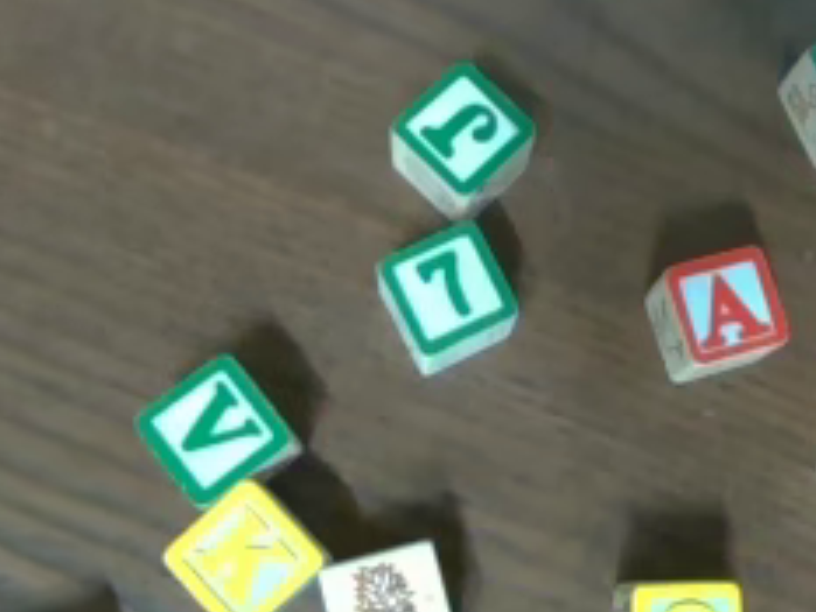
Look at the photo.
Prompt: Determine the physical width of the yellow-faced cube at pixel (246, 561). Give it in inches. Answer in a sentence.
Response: To grasp the yellow-faced cube at pixel (246, 561), the gripper must open about 1.2 in.

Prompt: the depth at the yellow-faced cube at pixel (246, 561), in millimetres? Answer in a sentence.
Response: The distance from the camera to the yellow-faced cube at pixel (246, 561) is 292 mm.

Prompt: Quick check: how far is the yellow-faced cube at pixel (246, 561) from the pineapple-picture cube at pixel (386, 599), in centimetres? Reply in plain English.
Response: Straight-line distance, the yellow-faced cube at pixel (246, 561) to the pineapple-picture cube at pixel (386, 599): 3.7 cm.

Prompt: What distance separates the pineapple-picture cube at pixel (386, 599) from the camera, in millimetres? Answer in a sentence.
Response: The pineapple-picture cube at pixel (386, 599) sits 294 mm from the camera.

